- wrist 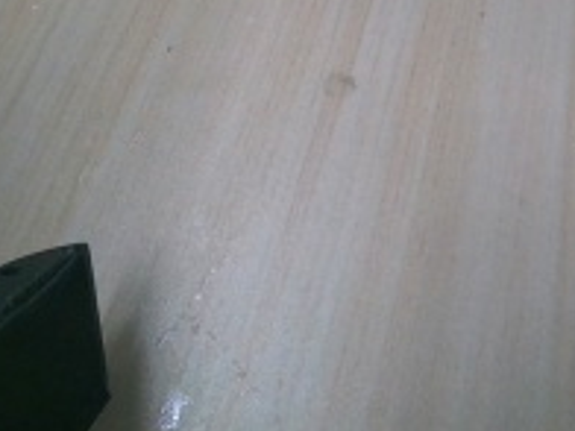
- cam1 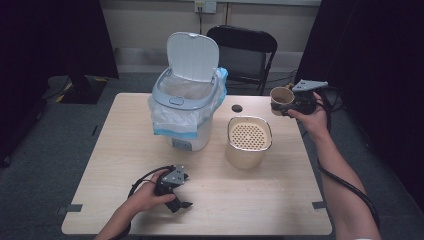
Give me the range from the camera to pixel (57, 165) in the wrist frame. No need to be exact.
12 centimetres
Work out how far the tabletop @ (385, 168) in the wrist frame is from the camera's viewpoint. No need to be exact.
11 centimetres
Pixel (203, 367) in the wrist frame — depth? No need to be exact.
10 centimetres
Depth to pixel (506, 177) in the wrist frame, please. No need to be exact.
11 centimetres
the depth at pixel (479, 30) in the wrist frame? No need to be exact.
13 centimetres
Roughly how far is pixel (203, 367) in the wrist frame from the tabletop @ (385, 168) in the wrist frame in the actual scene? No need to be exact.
5 centimetres
